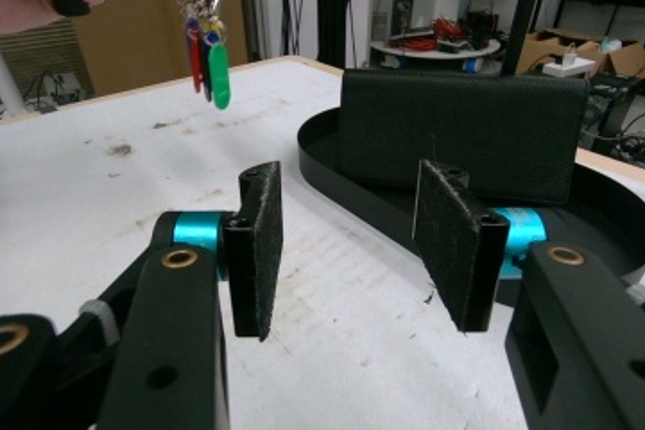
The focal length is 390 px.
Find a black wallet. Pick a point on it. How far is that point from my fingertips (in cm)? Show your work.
Where the fingertips would meet: pixel (349, 244), depth ≈ 11.2 cm
Black wallet: pixel (488, 124), depth ≈ 30.2 cm
Ahead = object depth − fingertip depth = 30.2 − 11.2 = 19.0 cm
Right of the fingertips ≈ 12.4 cm
Down from the fingertips ≈ -7.9 cm
Total distance = √(ahead² + right² + down²) = √(19.0² + 12.4² + (-7.9)²) = 24.0 cm
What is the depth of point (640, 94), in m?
2.187
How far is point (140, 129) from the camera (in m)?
0.458
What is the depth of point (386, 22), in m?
2.982
